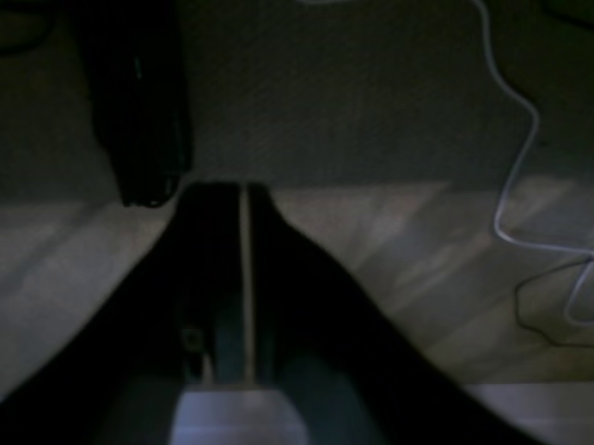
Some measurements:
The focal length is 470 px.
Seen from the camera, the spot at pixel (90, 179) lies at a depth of 0.690 m.
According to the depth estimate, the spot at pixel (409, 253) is 0.884 m from the camera.
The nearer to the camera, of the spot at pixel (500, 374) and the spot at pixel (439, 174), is the spot at pixel (439, 174).
